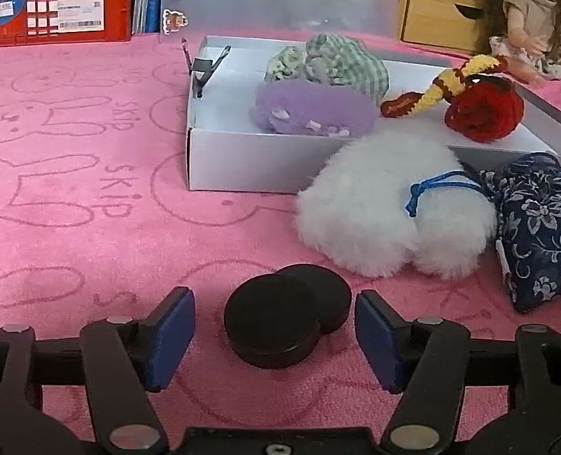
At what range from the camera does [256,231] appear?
8.78 inches

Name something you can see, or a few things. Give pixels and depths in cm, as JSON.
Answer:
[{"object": "white fluffy pouch", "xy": [382, 216], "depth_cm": 19.0}, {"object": "white open box", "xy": [280, 165], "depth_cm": 24.4}]

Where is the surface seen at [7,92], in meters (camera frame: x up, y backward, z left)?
(0.111, -0.349, 0.235)

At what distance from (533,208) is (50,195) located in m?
0.24

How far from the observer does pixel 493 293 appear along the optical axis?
7.89 inches

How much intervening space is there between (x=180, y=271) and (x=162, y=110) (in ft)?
0.60

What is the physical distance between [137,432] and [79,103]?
0.33 metres

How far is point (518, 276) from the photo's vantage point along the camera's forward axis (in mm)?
192

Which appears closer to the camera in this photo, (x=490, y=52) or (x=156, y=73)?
(x=156, y=73)

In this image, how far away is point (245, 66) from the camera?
16.55 inches

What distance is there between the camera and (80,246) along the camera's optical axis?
19.8 cm

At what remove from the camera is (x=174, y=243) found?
209 millimetres

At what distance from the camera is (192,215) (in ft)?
0.75

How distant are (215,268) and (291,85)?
0.16 m

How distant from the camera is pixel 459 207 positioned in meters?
0.20

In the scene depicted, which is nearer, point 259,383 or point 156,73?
point 259,383

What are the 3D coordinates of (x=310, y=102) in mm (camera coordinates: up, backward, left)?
(79, -296, -19)

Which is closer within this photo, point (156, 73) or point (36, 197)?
point (36, 197)
